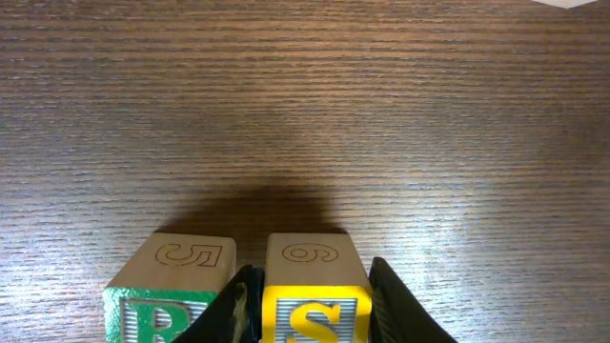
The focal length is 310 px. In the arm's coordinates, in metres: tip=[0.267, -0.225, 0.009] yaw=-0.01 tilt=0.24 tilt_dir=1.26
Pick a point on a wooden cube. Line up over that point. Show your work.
Wooden cube: at (174, 275)
Where the gripper would land: (302, 281)
Error right in the picture ≈ -0.036 m
Error up in the picture ≈ 0.006 m
Picture right, in the arm's axes = (cos(yaw), sin(yaw)) = (cos(-0.01), sin(-0.01)) = (1.000, -0.010)
Picture up, in the arm's axes = (-sin(yaw), cos(yaw)) = (0.010, 1.000)
Move = error right * picture right + error up * picture up = -0.036 * (1.000, -0.010) + 0.006 * (0.010, 1.000) = (-0.036, 0.006) m
New position = tip + move = (0.267, -0.225) + (-0.036, 0.006) = (0.231, -0.219) m
Distance to move = sqrt((-0.036)^2 + 0.006^2) = 0.036 m
Lined up to begin with (within 0.02 m)? 0.036 >= 0.02, so no
